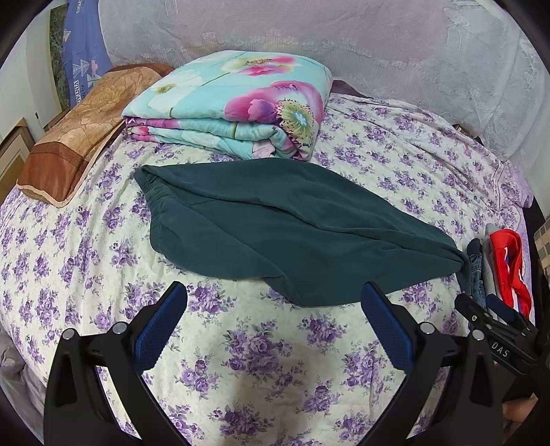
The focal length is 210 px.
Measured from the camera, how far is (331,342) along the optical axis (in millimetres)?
236

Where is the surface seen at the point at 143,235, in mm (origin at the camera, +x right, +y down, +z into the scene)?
(-198, 16, 279)

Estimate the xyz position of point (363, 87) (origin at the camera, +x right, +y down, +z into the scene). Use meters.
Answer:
(0.297, -0.450, 0.533)

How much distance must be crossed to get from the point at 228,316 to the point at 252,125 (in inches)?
11.88

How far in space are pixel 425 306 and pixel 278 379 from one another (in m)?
0.261

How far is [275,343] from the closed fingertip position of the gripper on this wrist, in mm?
142

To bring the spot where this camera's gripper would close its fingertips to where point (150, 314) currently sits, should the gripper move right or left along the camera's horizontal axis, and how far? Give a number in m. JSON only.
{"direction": "left", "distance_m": 0.054}

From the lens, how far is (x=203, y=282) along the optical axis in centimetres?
25.9

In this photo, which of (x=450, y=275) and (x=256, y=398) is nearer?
(x=256, y=398)

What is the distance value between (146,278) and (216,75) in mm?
446

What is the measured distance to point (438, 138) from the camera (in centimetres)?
46.1

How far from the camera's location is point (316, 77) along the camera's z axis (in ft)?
1.412

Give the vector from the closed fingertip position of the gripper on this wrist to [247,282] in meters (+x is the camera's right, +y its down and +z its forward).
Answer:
(-0.032, 0.039, 0.132)

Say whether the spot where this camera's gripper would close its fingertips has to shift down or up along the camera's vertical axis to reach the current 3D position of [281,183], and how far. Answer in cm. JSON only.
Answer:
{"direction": "up", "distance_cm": 10.2}

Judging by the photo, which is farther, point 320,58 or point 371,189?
point 320,58

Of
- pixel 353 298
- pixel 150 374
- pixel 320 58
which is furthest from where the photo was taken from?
pixel 320 58

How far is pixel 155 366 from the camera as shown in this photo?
0.184 metres

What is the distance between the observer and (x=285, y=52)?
0.493 meters

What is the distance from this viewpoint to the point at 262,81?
368 mm

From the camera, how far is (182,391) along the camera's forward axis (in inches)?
6.81

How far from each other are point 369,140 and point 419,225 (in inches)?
11.13

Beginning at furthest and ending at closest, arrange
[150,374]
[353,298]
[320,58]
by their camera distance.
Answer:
[320,58] > [353,298] > [150,374]

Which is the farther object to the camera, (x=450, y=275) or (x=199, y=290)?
(x=450, y=275)

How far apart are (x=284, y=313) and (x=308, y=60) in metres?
0.631

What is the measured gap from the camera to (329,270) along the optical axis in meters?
0.286

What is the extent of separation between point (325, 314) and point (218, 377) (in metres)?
0.159

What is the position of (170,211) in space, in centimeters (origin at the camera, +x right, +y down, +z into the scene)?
(-14.5, -2.0, 27.4)
